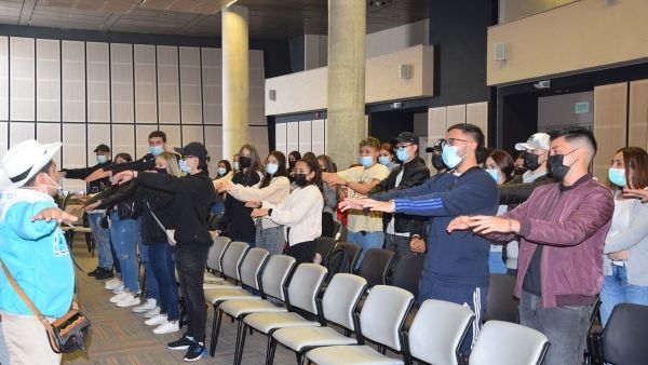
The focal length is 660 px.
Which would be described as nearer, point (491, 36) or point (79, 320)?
point (79, 320)

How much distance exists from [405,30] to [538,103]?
570cm

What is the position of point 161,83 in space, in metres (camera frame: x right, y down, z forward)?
(-4.61, -2.81, 18.67)

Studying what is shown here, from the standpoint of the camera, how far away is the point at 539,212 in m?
3.16

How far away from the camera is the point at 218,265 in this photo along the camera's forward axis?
20.9 ft

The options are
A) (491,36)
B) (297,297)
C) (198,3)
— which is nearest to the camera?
(297,297)

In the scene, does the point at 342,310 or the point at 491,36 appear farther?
the point at 491,36

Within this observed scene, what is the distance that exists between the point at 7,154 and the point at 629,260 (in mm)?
3581

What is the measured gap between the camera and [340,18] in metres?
9.47

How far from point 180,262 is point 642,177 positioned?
11.0 feet

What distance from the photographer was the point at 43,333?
3.05 meters

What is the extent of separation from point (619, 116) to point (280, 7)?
28.9 ft

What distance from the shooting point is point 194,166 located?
5.22 metres

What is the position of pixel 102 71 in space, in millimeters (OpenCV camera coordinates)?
(-6090, -3038, 18047)

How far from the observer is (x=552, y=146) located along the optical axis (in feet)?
10.3

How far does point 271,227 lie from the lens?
6543 millimetres

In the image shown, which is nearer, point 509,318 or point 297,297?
point 509,318

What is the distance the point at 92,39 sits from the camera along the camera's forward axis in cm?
1795

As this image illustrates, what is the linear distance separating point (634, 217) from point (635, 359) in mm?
1093

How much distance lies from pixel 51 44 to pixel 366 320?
1612 cm

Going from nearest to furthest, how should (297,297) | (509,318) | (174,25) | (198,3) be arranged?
(509,318), (297,297), (198,3), (174,25)

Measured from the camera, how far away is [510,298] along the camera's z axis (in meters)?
4.05

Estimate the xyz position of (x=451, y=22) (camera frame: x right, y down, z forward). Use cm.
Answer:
(241, -302, 1237)
